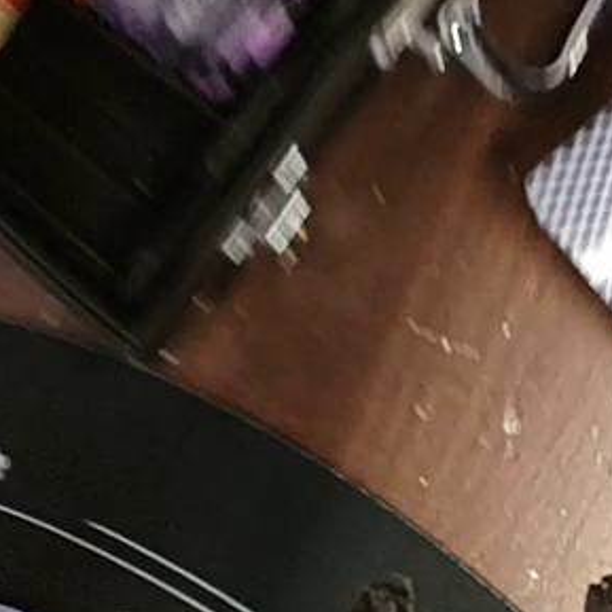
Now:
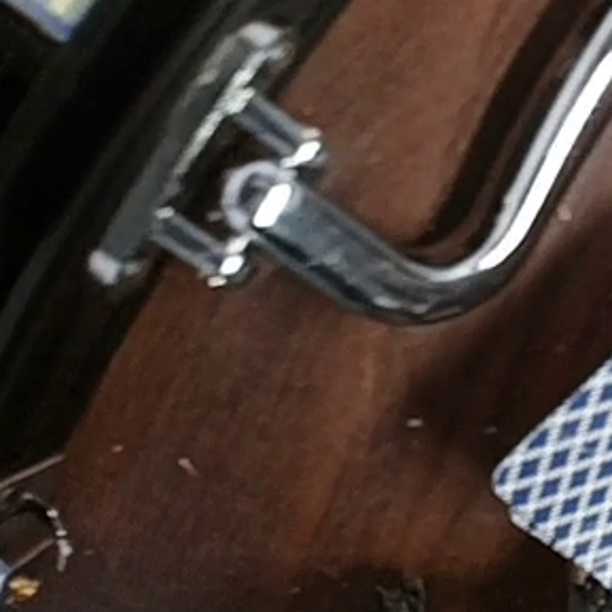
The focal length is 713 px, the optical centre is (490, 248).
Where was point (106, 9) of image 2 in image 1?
out of view
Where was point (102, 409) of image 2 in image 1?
[328, 162]
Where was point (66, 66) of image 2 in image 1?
out of view
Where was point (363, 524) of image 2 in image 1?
[480, 228]
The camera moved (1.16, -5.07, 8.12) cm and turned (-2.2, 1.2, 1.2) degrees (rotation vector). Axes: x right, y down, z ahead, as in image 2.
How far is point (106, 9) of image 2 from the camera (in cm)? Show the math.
In image 1: out of view, so can't triangulate
Depth ~ 5.7 cm
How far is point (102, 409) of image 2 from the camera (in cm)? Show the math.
In image 1: (328, 162)
Lens distortion: too large to triangulate
Depth ~ 9.2 cm
